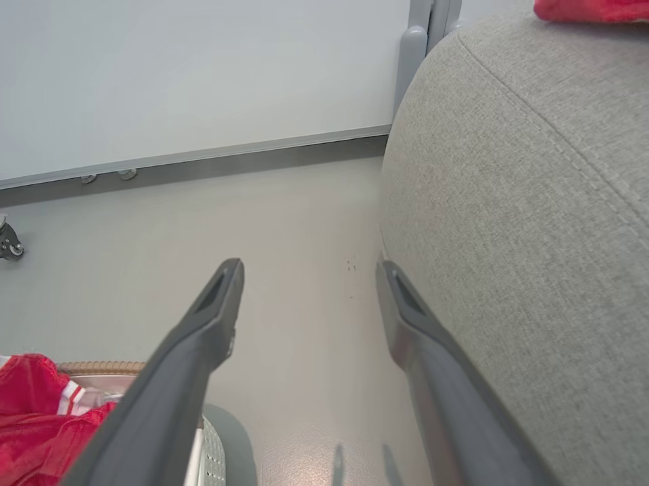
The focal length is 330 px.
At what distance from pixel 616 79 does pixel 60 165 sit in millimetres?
767

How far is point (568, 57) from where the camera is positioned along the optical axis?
18.9cm

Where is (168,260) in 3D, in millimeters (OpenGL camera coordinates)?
(-262, -29, -541)

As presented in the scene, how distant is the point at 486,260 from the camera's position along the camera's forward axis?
188mm

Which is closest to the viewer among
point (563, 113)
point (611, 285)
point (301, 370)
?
point (611, 285)

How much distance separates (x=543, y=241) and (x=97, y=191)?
784 millimetres

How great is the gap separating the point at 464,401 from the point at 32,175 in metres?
0.811

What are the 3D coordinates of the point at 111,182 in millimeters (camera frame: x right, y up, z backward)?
(-462, 131, -681)

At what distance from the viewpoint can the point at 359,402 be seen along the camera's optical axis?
39.7cm

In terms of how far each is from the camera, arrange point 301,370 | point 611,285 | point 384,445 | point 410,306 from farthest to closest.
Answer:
point 301,370 → point 384,445 → point 611,285 → point 410,306

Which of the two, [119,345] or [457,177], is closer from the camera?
[457,177]

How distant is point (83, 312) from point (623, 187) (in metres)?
0.622

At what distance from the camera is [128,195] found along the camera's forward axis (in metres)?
0.650

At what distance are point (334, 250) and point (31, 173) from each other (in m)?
0.603

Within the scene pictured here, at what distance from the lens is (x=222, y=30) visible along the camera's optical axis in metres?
0.462

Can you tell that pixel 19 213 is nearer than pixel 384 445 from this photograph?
No

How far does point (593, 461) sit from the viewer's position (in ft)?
0.423

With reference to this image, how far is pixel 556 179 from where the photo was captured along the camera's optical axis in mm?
162

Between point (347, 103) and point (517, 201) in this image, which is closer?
point (517, 201)

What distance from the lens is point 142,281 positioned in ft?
1.695

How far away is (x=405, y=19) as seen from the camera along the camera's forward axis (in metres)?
0.491

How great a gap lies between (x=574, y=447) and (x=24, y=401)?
1.251ft

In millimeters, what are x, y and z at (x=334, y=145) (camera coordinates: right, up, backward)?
(20, 206, -706)
